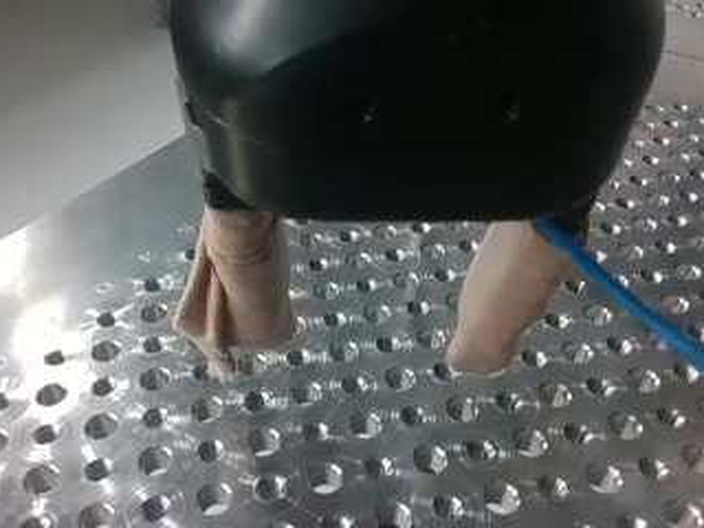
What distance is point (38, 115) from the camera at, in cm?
about 170.4 cm
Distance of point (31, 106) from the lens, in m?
about 1.738 m
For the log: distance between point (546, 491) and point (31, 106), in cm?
about 185.5 cm
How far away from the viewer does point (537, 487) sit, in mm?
about 172 mm
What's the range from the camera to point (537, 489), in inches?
about 6.8 in
